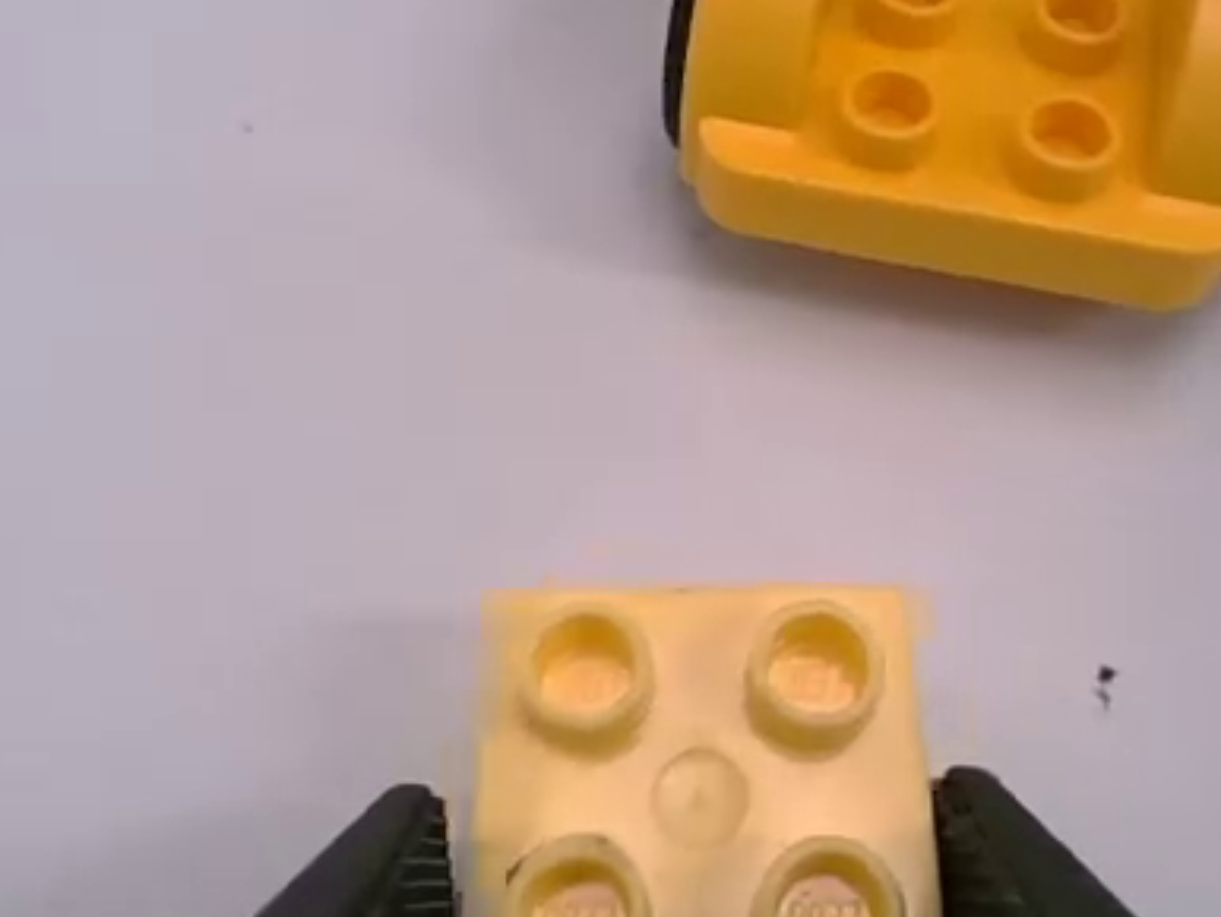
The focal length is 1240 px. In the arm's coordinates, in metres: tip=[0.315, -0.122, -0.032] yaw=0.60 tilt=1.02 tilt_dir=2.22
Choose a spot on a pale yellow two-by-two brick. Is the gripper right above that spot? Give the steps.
Pale yellow two-by-two brick: pixel (700, 861)
Spot straight below the gripper: (691, 845)
Offset right in the image ≈ 0.001 m
Offset up in the image ≈ -0.004 m
Image right, in the arm's axes = (cos(yaw), sin(yaw)) = (cos(0.60), sin(0.60)) = (0.825, 0.565)
Image up, in the arm's axes = (-sin(yaw), cos(yaw)) = (-0.565, 0.825)
Move = offset right × image right + offset up × image up = 0.001 × (0.825, 0.565) + (-0.004) × (-0.565, 0.825) = (0.003, -0.003) m
Goal = tip + move = (0.315, -0.122) + (0.003, -0.003) = (0.318, -0.125) m
Length of the move = √(0.003² + (-0.003)²) = 0.004 m
Lined up (within 0.02 m)? 0.004 < 0.02, so yes
